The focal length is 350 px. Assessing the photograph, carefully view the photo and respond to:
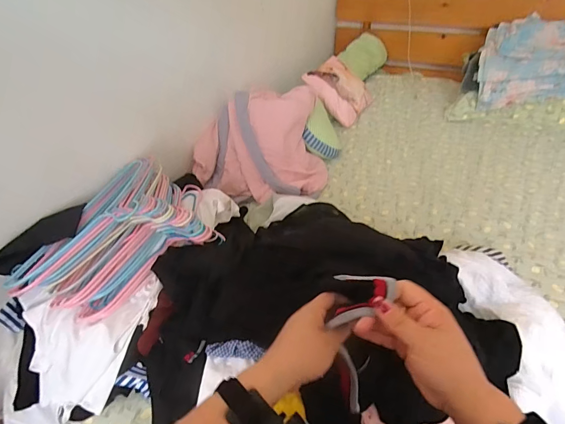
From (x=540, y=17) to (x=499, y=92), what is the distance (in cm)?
47.4

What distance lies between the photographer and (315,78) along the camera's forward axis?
1524 millimetres

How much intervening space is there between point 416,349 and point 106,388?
28.81 inches

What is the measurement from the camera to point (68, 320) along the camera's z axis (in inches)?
30.60

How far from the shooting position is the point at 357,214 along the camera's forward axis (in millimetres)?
1156

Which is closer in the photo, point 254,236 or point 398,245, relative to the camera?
point 398,245

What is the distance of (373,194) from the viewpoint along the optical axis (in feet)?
4.042

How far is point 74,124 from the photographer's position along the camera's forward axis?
876mm

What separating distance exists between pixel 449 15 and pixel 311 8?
0.674m

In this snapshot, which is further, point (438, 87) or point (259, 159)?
point (438, 87)

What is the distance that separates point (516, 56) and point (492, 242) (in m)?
0.819

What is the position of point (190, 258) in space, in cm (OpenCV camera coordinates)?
(-22.5, 11.2, 85.6)

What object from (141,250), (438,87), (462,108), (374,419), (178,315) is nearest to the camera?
(374,419)

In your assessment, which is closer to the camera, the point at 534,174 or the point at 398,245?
the point at 398,245

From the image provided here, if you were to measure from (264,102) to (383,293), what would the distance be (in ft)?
3.401

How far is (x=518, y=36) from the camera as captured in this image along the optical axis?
1.394m

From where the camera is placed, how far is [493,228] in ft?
3.485

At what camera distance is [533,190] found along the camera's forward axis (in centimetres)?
116.0

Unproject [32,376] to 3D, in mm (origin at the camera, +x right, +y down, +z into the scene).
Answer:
(-555, 365, 778)

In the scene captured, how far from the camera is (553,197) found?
1.135 metres

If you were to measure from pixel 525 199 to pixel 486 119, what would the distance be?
0.522 meters

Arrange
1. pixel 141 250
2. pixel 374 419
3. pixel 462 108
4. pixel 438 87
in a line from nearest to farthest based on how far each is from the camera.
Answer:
pixel 374 419
pixel 141 250
pixel 462 108
pixel 438 87

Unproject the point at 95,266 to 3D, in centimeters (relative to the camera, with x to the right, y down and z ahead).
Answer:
(-43.2, 12.5, 81.3)
